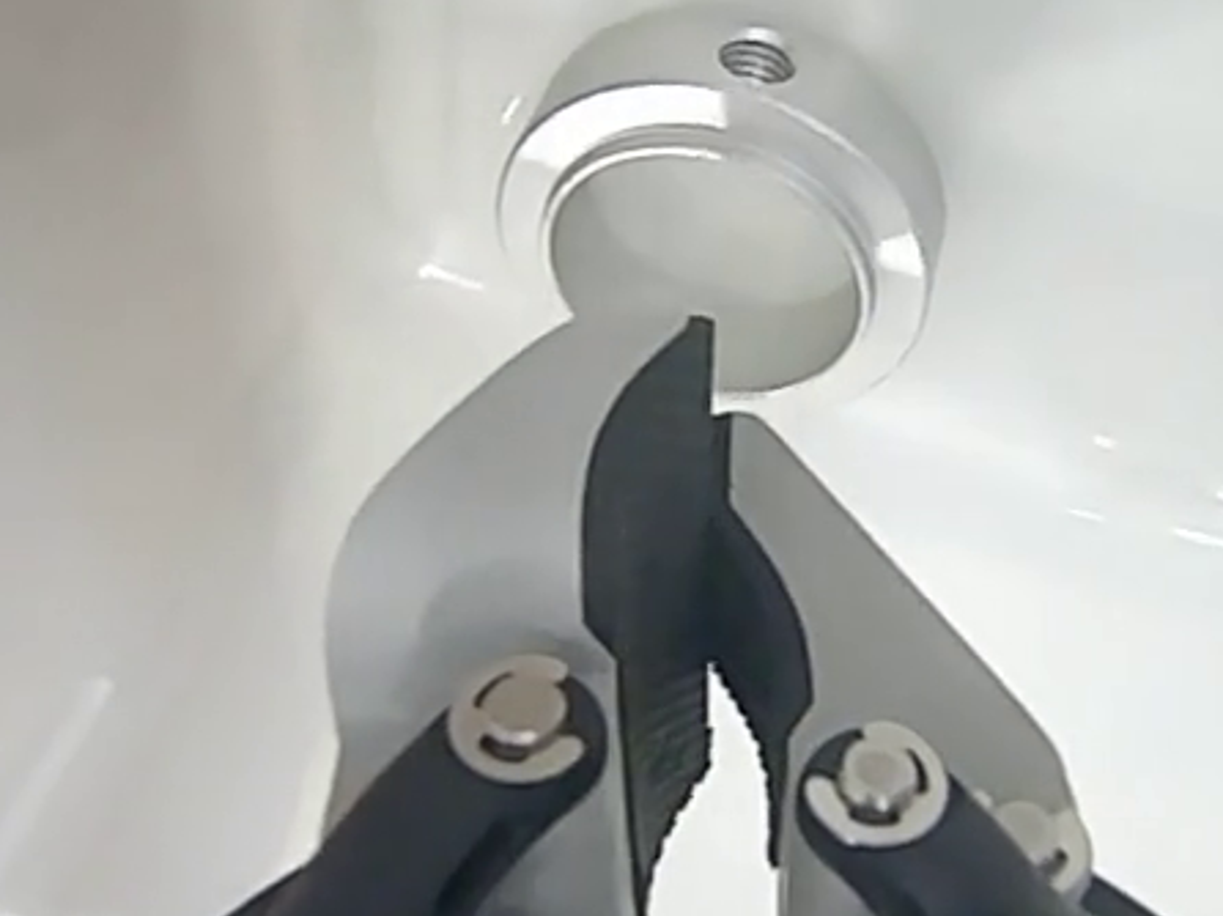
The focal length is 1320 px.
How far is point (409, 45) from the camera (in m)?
0.151
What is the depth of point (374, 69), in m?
0.156
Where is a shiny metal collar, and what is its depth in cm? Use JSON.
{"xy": [725, 193], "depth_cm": 13.9}
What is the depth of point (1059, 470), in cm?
17.5
